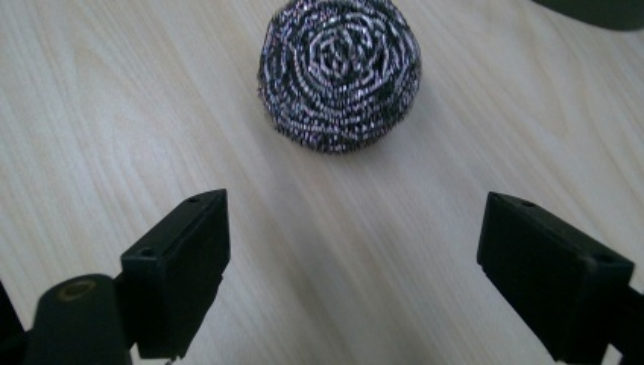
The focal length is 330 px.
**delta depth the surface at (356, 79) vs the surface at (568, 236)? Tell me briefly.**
Something like 4.1 cm.

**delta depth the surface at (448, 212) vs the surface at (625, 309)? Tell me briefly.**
Something like 8.1 cm.

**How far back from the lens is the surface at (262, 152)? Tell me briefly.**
14.3 cm from the camera.

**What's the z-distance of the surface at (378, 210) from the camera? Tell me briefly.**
14.2 cm from the camera.

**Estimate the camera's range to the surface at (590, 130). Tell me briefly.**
14.8 cm from the camera.

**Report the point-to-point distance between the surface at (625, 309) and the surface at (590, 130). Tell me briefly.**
Straight line: 11.8 cm.

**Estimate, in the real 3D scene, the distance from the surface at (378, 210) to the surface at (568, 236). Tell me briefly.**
Approximately 7.8 cm.

